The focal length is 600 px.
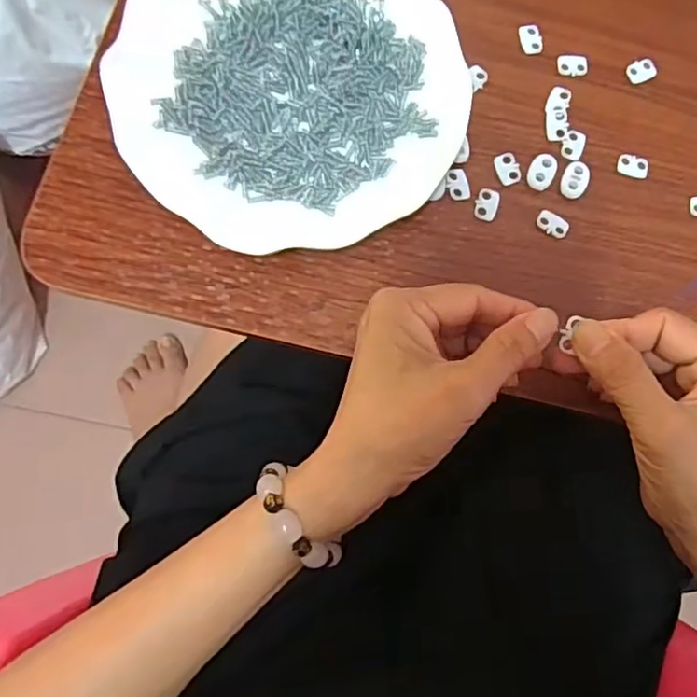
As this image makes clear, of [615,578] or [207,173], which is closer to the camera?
[207,173]

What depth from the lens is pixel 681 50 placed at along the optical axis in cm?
34.4

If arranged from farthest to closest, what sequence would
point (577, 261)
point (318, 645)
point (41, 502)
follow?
1. point (41, 502)
2. point (318, 645)
3. point (577, 261)

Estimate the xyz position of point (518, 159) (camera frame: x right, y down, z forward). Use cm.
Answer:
(10.2, -11.2, 33.7)

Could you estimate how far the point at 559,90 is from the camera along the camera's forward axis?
34.3 cm

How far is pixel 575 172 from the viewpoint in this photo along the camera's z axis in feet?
1.082

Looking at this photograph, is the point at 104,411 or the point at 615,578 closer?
the point at 615,578

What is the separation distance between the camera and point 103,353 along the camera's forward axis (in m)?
0.837

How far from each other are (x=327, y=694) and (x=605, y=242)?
1.046 feet

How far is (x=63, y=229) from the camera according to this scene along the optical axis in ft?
1.131

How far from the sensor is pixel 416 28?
0.338m

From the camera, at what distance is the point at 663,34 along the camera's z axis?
0.345m

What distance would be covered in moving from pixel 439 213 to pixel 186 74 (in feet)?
0.510

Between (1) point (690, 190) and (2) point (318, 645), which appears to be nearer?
(1) point (690, 190)

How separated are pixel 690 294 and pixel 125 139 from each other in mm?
319

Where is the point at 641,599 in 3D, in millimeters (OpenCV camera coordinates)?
(223, 190, 420)

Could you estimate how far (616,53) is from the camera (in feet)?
1.135

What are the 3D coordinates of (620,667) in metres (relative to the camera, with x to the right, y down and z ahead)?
(0.199, 0.231, 0.406)

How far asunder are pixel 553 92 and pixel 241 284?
0.711 ft

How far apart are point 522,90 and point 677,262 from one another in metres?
0.140

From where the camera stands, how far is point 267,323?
0.333 m

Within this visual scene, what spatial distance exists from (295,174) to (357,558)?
0.249m

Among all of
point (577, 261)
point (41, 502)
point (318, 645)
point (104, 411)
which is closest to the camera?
point (577, 261)
